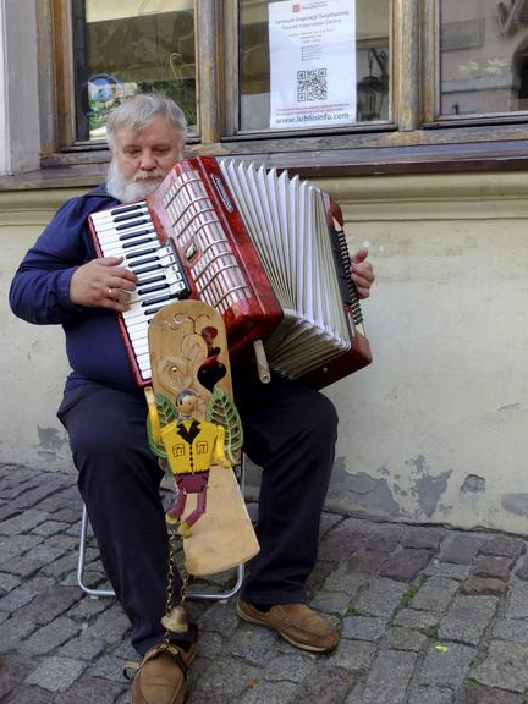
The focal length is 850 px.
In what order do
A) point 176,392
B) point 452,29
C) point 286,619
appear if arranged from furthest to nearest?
point 452,29 → point 286,619 → point 176,392

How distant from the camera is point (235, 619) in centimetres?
248

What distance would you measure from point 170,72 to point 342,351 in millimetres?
1993

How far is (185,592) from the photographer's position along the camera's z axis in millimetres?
2581

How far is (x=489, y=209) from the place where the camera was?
9.46 feet

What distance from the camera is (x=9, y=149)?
3.72 metres

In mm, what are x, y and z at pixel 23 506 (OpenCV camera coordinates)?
(-958, 616, 3376)

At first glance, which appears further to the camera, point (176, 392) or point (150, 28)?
point (150, 28)

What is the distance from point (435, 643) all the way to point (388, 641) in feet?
0.41

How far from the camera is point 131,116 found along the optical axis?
2.51m

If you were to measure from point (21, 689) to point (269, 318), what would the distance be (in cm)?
112

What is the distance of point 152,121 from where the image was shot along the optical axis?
8.19 feet

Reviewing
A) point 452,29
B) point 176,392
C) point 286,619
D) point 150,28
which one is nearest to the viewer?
point 176,392

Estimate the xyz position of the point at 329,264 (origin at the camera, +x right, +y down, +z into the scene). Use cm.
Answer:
(18, -25, 242)

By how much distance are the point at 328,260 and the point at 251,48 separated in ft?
5.09

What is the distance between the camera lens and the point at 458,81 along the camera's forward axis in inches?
127

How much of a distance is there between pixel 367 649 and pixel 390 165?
1538 millimetres

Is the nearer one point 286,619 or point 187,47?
point 286,619

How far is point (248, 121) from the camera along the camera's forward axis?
3595 millimetres

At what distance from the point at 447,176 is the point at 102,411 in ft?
4.63

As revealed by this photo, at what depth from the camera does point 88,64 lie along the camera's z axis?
394cm

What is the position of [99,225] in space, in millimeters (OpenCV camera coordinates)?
(-444, -342, 2266)
